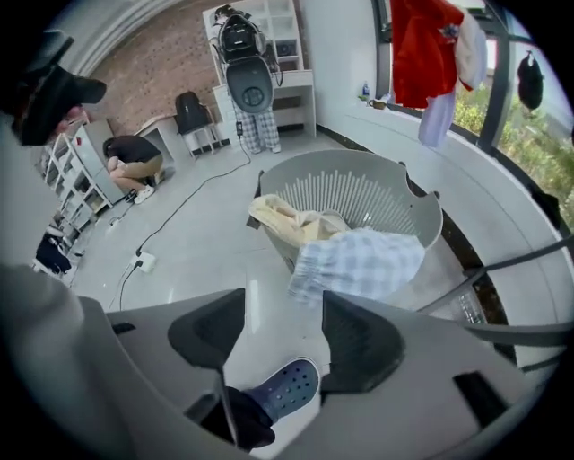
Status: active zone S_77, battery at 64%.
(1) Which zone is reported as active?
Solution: S_77
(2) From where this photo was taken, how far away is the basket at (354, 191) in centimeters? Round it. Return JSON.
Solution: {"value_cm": 38}
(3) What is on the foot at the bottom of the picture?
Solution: A dark blue clog with holes
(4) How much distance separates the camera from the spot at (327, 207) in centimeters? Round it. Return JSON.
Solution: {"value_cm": 45}
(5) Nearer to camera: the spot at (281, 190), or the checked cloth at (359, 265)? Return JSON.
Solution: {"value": "checked cloth at (359, 265)"}
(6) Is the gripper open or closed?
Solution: Open
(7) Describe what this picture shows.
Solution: A fisheye view from a gripper in a bright room shows a laundry basket with clothes hanging over its rim, a person crouching by shelves, another person standing near a white desk, and garments hanging by the windows.
